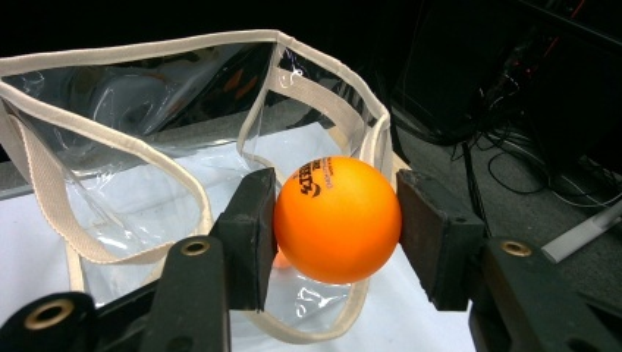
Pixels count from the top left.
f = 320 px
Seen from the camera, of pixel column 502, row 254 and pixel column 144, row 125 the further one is pixel column 144, row 125.
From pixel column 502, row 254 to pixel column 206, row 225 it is 12 cm.
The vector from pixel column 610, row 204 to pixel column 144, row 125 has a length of 183 cm.
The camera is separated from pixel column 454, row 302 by 8 cm.
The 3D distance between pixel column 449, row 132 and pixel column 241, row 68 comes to 145 cm.
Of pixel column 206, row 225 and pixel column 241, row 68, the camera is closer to pixel column 206, row 225.
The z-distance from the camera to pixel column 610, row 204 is 138 cm.
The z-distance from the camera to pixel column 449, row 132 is 156 cm.
